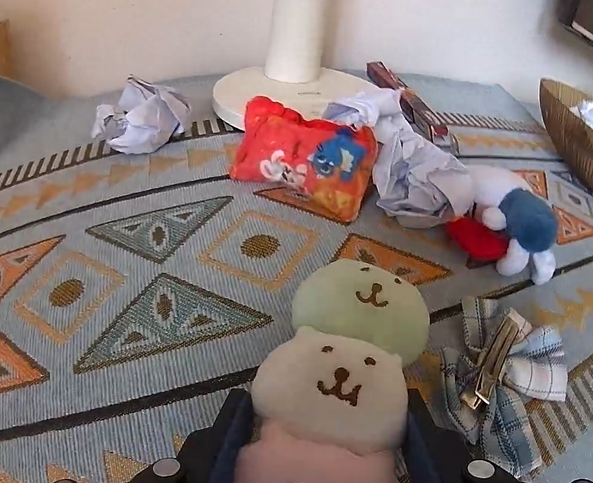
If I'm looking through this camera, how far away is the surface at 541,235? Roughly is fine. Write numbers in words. Seventeen centimetres
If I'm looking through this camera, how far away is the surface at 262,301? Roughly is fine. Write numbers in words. Sixteen centimetres
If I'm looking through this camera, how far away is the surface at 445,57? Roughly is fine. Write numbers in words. Forty-two centimetres
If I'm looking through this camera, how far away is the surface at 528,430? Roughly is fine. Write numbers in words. Eleven centimetres
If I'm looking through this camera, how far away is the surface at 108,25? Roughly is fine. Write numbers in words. Twenty-eight centimetres
